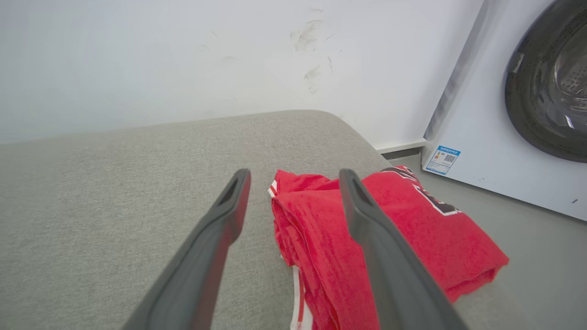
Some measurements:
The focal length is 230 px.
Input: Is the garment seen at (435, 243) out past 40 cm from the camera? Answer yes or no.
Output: No
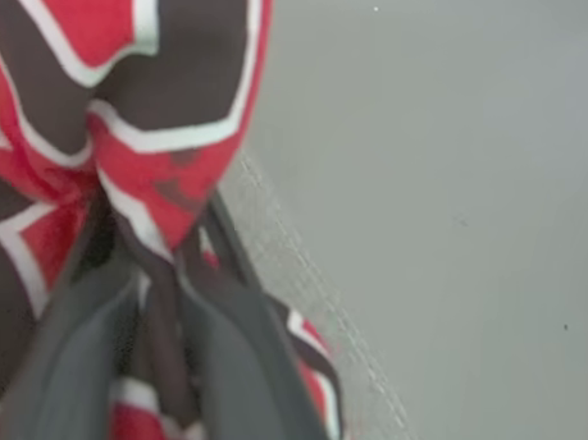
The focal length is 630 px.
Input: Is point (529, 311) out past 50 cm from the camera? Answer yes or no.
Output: Yes
